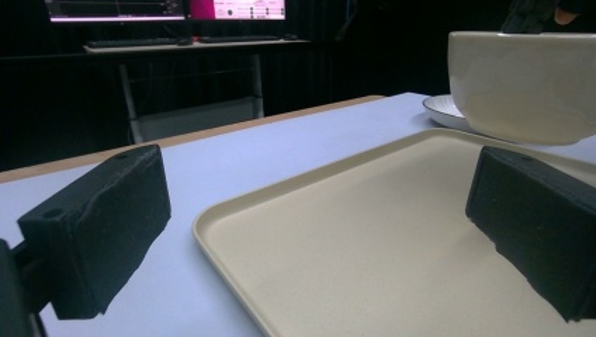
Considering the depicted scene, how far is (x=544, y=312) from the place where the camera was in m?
0.171

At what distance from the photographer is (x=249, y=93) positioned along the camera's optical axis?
6.167 ft

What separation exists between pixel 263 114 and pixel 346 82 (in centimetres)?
56.8

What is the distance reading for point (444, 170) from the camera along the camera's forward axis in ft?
1.126

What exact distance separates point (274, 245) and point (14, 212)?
244 millimetres

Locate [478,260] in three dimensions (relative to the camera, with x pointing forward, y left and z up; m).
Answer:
(0.210, -0.125, -0.064)

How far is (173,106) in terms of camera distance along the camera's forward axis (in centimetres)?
167.3

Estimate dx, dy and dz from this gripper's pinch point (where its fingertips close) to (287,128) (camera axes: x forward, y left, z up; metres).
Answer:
(0.388, 0.022, 0.061)

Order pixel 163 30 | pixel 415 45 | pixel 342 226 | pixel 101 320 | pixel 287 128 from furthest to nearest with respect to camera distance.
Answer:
pixel 163 30, pixel 415 45, pixel 287 128, pixel 342 226, pixel 101 320

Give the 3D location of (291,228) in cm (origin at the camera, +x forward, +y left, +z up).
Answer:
(24.7, 0.5, -4.8)

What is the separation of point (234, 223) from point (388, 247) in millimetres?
124

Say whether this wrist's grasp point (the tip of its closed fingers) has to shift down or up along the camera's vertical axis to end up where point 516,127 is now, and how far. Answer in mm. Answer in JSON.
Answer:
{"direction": "up", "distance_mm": 22}

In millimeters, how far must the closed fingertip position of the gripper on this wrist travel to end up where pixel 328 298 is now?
112

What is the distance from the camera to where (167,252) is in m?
0.224

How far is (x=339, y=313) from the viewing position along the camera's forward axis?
17.2cm

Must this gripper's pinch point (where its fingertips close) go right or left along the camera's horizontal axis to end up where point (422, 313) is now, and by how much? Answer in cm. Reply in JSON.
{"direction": "right", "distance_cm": 6.6}

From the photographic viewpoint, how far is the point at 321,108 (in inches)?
26.62

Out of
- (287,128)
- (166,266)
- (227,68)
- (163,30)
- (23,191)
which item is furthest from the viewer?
(227,68)

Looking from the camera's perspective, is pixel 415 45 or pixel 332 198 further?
pixel 415 45

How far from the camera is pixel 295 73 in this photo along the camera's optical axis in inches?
79.14

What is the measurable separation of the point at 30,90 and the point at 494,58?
177.3 centimetres

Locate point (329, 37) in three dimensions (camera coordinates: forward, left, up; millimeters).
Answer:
(2038, -210, 882)

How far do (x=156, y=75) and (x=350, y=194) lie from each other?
1.586m

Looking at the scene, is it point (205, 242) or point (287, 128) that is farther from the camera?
point (287, 128)

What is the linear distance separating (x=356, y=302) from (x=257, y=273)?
0.066m

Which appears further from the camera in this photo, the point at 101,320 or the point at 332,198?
the point at 332,198

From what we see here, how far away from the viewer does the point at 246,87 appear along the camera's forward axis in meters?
1.857
